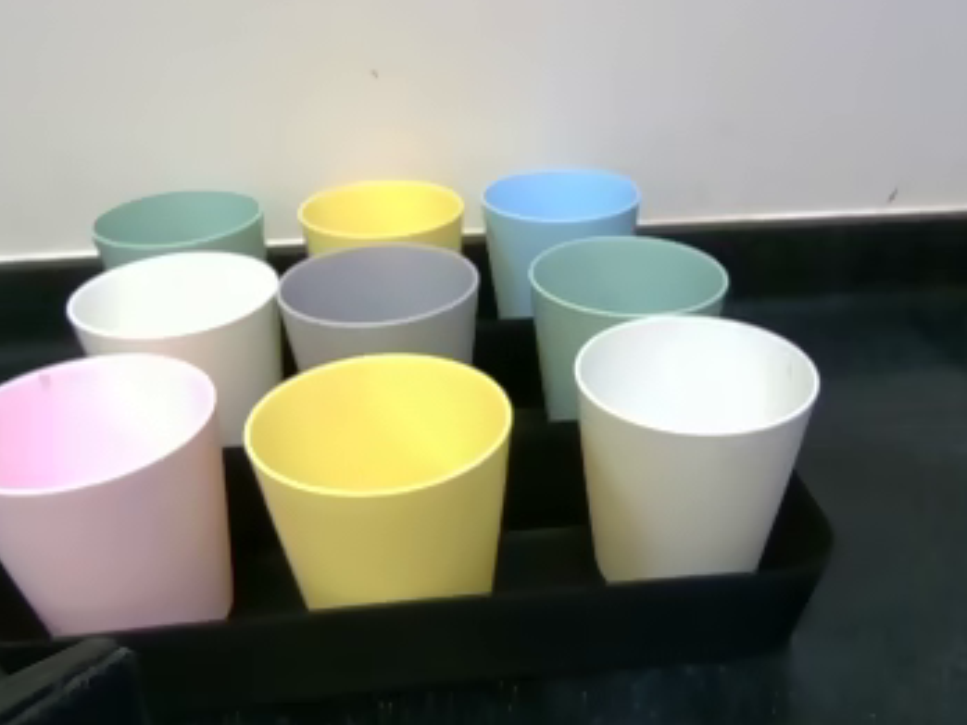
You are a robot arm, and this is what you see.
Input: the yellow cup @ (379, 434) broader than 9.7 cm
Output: No.
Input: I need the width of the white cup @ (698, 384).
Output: 6.3 cm.
